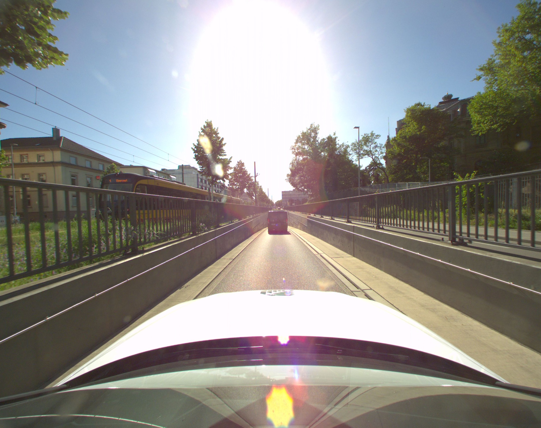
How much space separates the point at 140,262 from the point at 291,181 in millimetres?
56565

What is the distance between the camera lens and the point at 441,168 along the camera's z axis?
3458 centimetres

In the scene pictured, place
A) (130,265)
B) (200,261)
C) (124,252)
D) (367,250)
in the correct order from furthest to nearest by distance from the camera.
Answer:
(367,250), (200,261), (124,252), (130,265)

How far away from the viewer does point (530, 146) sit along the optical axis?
3579 cm

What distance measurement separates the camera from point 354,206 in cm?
762

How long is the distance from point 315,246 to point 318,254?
6.52ft

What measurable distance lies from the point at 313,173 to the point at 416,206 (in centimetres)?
4295

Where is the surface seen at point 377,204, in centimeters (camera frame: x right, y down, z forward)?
(297, -25, 583)

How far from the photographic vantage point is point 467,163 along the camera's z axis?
37.8 meters

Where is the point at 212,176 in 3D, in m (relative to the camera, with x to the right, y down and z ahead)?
(-3.66, -2.13, 12.08)

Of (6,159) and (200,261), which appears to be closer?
(200,261)

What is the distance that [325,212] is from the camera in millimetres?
12087

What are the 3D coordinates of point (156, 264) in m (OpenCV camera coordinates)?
(-2.12, 0.91, 3.64)

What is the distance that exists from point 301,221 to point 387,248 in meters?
17.2

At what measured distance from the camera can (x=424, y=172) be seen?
29.9 m

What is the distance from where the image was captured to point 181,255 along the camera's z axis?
4576 mm

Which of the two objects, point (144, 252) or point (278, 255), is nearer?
point (144, 252)

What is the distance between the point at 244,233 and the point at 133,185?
759 cm

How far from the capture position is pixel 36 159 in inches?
1371

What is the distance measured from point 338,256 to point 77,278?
674 centimetres

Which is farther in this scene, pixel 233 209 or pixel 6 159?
pixel 6 159

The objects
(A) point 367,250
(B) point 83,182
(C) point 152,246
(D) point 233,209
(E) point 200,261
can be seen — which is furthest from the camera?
(B) point 83,182

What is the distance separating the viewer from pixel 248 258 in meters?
7.26
